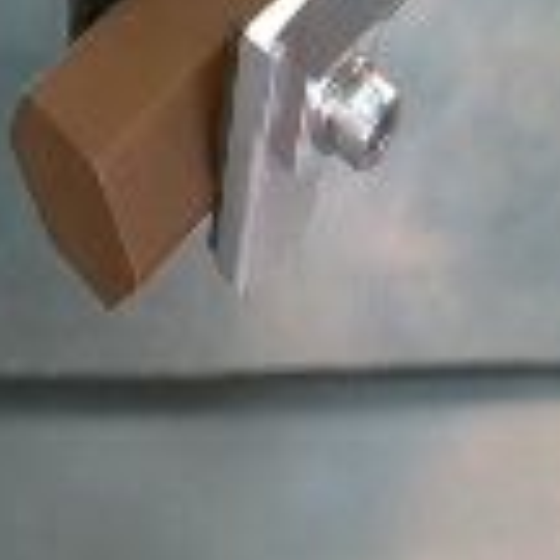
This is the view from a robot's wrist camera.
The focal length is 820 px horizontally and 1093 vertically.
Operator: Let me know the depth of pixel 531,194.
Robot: 32 cm
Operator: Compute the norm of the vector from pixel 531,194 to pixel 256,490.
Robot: 13 cm
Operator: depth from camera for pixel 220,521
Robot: 28 cm
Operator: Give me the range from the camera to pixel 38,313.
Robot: 28 cm
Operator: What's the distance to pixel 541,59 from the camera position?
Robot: 32 cm
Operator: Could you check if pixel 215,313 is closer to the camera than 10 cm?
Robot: no
